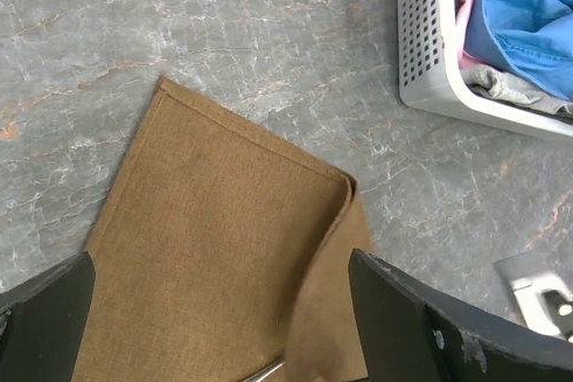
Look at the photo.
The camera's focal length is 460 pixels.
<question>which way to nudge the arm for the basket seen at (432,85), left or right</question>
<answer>Right</answer>
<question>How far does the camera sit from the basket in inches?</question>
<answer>Around 17.5 in</answer>
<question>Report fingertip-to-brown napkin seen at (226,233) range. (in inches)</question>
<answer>Around 10.4 in</answer>
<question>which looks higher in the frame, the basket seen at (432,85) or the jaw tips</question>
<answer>The basket seen at (432,85)</answer>
